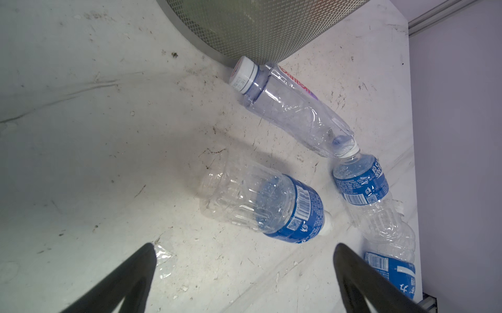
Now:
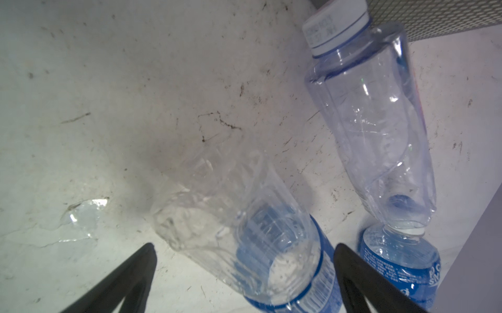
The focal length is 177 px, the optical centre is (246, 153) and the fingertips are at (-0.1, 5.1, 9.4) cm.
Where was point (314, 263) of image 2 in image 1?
[293, 192]
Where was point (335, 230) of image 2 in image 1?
[313, 180]
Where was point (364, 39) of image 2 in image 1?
[261, 76]
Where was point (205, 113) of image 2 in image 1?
[201, 153]
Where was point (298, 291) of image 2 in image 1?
[292, 208]
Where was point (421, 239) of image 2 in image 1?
[360, 154]
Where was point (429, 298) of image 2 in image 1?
[382, 185]
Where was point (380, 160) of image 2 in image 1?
[304, 124]
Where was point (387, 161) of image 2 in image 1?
[307, 123]
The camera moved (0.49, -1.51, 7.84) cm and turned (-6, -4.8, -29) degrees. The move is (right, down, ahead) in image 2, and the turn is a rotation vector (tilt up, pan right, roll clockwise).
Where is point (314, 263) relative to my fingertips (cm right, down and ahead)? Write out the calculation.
In image 1: (293, 192)
Lens distortion: small
With the camera's turn undone = (293, 192) rotated by (6, 4.8, 29) degrees = (287, 196)
Parallax in y = 196 - 263 = -67 px
Pixels from centre = 196 - 153 = 43 px
Depth = (focal length × move down - pixels from centre × move ahead) / parallax = (177 × (-1.51) - 43 × 7.84) / (-67) = (-267.27 - 337.12) / (-67) = -604.39 / (-67) = 9.0 cm
Right of the camera ≈ 3.5 cm
Down from the camera ≈ 5.2 cm
Offset = (right, down, depth) - fingertips = (3.5, 5.2, 9.0) - (-0.1, 5.1, 9.4) = (3.6, 0.1, -0.4) cm
Would the fingertips close on that exact spot? maybe
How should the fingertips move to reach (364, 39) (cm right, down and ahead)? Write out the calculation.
In image 1: (261, 76)
Lens distortion: small, but non-square pixels can throw off triangulation
Estimated depth ≈ 9.3 cm
Right of the camera ≈ 6.2 cm
Down from the camera ≈ -5.7 cm
Offset = (right, down, depth) - fingertips = (6.2, -5.7, 9.3) - (-0.1, 5.1, 9.4) = (6.3, -10.8, -0.1) cm
Would the fingertips close on that exact spot? no
